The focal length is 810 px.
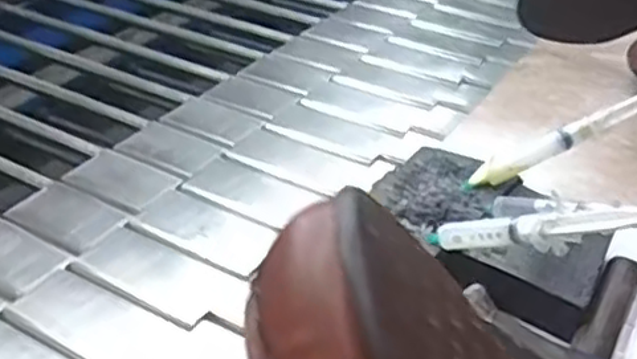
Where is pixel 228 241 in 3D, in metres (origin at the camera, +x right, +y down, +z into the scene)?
(-0.073, 0.051, 0.669)

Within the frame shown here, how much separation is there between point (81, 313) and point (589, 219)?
364 mm

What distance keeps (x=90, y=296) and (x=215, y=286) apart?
0.091 metres

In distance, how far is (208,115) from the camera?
83.1 cm

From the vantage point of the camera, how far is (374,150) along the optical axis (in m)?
0.784

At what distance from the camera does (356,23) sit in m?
1.065

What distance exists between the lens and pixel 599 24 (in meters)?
0.864

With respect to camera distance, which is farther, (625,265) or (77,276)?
(77,276)

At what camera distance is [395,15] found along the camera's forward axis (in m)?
1.075

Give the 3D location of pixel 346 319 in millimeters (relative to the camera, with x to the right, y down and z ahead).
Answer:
(5, 26, 149)

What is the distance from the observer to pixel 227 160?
762mm

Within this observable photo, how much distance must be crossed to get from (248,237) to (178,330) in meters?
0.116

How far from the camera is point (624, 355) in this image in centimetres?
48.2

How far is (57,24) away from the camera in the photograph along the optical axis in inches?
40.55

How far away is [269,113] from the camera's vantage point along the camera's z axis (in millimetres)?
836

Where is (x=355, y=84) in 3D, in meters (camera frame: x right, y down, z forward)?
(0.041, -0.106, 0.906)

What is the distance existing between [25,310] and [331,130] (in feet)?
1.149

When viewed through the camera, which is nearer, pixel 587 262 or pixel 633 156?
pixel 587 262

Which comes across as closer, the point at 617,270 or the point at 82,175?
the point at 617,270

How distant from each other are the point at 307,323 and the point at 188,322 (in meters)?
0.447

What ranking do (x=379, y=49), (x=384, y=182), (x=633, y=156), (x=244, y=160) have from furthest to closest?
(x=379, y=49), (x=244, y=160), (x=633, y=156), (x=384, y=182)

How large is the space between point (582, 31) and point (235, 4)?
458 mm

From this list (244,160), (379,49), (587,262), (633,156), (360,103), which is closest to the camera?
(587,262)
